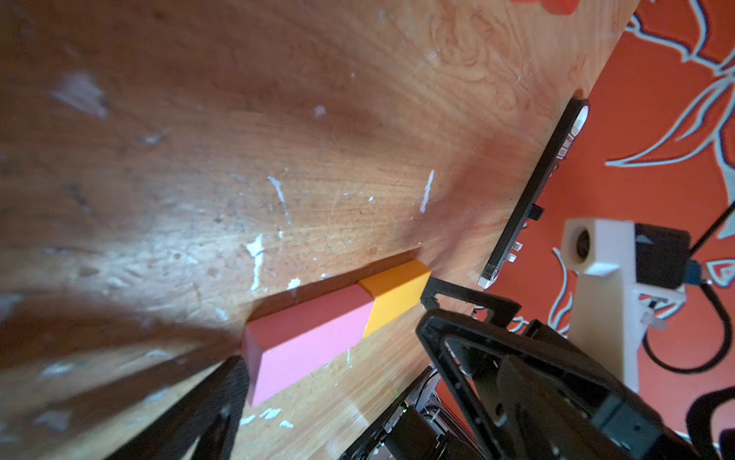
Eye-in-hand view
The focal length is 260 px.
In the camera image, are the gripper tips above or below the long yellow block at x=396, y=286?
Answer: In the camera image, the gripper tips are below the long yellow block at x=396, y=286.
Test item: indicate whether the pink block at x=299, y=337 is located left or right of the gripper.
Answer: Confirmed: left.
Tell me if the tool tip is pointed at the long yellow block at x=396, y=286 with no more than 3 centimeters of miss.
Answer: yes
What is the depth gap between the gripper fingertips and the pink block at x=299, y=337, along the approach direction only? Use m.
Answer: Roughly 0.007 meters ahead of the tips.
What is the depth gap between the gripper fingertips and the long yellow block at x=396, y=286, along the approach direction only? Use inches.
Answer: 2.2 inches along the approach axis.
